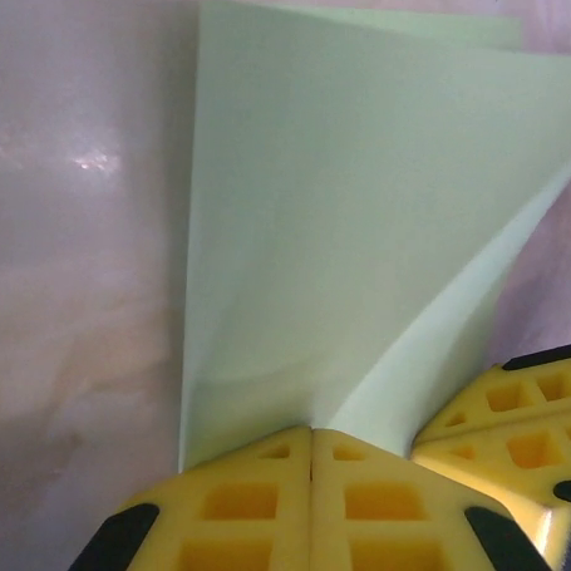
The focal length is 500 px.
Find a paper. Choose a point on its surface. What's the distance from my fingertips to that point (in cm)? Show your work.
Where the fingertips would meet: at (310, 454), depth ≈ 9.4 cm
Paper: at (380, 166), depth ≈ 8.9 cm
Forward = object depth - fingertip depth = 8.9 - 9.4 = -0.5 cm
Right of the fingertips ≈ 1.3 cm
Down from the fingertips ≈ -5.4 cm
Distance = sqrt(forward^2 + right^2 + down^2) = sqrt((-0.5)^2 + 1.3^2 + (-5.4)^2) = 5.6 cm
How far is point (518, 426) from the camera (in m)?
0.117
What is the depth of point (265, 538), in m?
0.058
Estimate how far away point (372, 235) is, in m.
0.092
